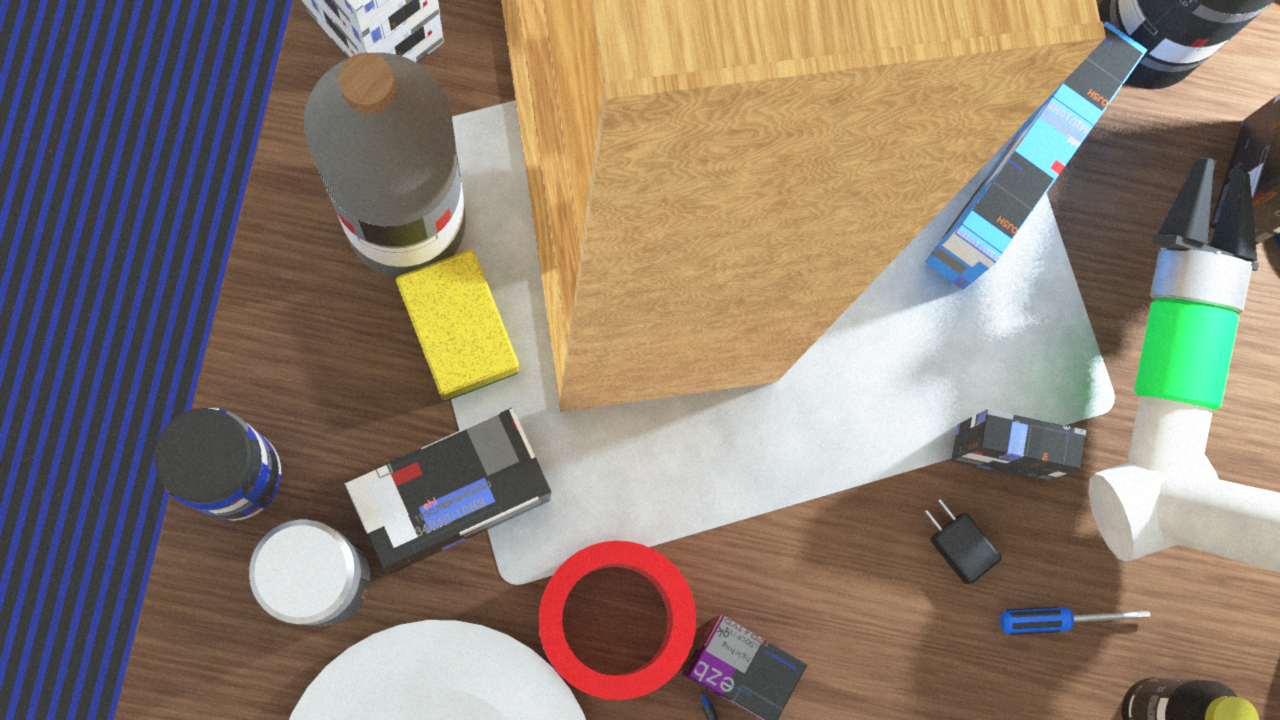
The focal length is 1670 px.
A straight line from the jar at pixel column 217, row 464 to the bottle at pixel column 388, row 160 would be 0.240 meters long.
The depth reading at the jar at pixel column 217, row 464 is 1.065 meters.
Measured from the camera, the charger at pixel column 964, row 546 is 1.193 meters away.
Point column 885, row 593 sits 1.204 meters from the camera.
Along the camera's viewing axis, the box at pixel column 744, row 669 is 1.134 meters out.
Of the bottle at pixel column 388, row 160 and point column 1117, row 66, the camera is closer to the bottle at pixel column 388, row 160.
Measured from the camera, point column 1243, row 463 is 1.238 meters away.
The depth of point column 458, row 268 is 1.186 meters.
